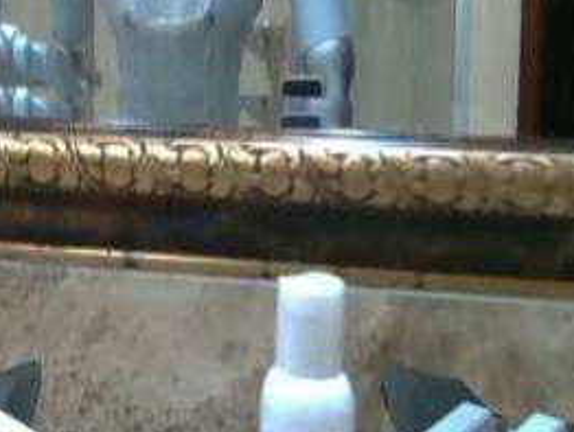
Operator: From where this photo was taken, how far away is the spot at pixel 136,53 in centimeters?
Robot: 115.3 cm.
Operator: Looking at this photo, what's the depth of the spot at pixel 224,229 in centimeters?
Robot: 36.6 cm.
Operator: Which is closest to the camera between the bottle seen at 307,365 and the spot at pixel 110,354?
Robot: The bottle seen at 307,365.
Operator: Tell me how far into the scene the spot at pixel 485,31 sits, measured from the camera. [centimeters]
Robot: 194.5 cm.
Operator: Measure the straight-line distance from the spot at pixel 136,53 to the bottle seen at 307,365. [centimeters]
Robot: 93.0 cm.
Operator: Which is nearest the camera out of the spot at pixel 204,84 and the spot at pixel 193,205?
Robot: The spot at pixel 193,205.
